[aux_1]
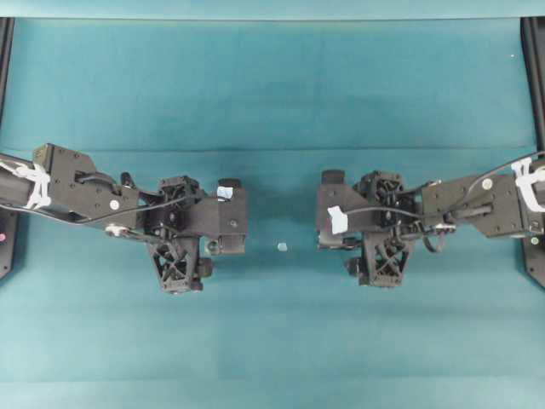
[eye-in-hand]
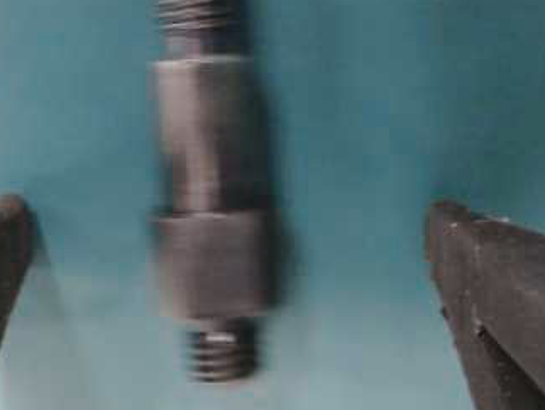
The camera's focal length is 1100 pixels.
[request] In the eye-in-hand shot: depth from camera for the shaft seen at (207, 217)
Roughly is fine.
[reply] 160 millimetres
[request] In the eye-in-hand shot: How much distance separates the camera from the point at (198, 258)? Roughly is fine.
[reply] 161 millimetres
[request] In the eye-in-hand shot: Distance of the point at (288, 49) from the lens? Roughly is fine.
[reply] 168 millimetres
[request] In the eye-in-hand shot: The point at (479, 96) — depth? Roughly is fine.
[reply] 172 millimetres
